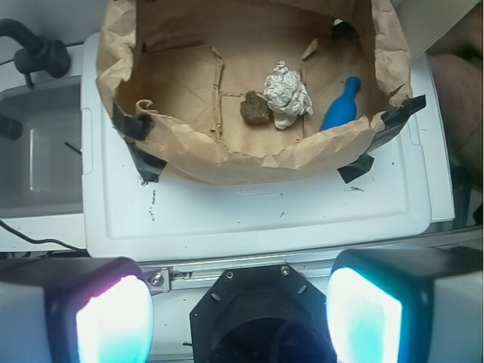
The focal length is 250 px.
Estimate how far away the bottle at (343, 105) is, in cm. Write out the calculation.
True span ≈ 2.8 cm
Endpoints: (334, 101), (356, 112)
Span in the image = √((356 − 334)² + (112 − 101)²) = 25 px
Depth = focal length × true span ÷ span in the image = 250 × 2.8 ÷ 25 = 28.0 cm
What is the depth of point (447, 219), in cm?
28.5
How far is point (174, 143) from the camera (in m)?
0.169
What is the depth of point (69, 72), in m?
0.324
